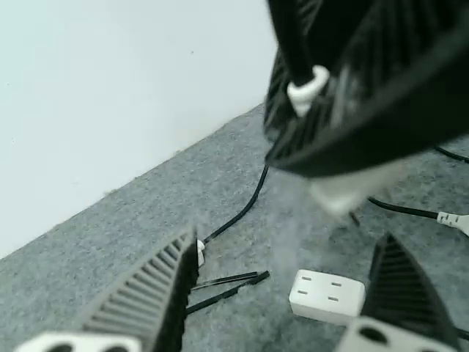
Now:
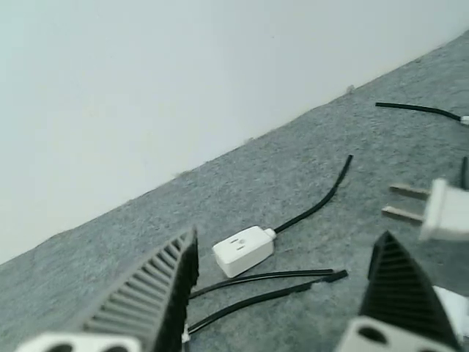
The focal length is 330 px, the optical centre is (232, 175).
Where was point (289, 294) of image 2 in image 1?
[219, 300]
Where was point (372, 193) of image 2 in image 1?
[288, 197]
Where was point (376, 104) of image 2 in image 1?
hidden
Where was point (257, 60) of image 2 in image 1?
[176, 75]
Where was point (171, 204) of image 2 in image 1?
[102, 225]
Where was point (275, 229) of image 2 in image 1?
[205, 240]
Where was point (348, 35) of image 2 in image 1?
[260, 49]
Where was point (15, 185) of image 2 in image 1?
out of view
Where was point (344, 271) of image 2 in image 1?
[267, 272]
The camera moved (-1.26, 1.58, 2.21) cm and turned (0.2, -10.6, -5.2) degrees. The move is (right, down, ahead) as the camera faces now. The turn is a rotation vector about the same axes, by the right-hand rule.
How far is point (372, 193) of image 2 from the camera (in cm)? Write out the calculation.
In image 1: (288, 197)
Lens distortion: small
With the camera's turn undone = (288, 197) rotated by (-0.2, 10.6, 5.2) degrees = (351, 207)
Parallax in x = 351 - 372 = -21 px
Pixels from centre = 351 - 232 = 119 px
Depth = (focal length · move right - pixels from centre · move ahead) / parallax = (330 · (-1.26) - 119 · 2.21) / (-21) = (-415.8 - 262.99) / (-21) = -678.79 / (-21) = 32.3 cm
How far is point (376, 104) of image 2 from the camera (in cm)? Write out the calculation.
In image 1: hidden, so can't triangulate
Depth by eye ≈ 48.4 cm
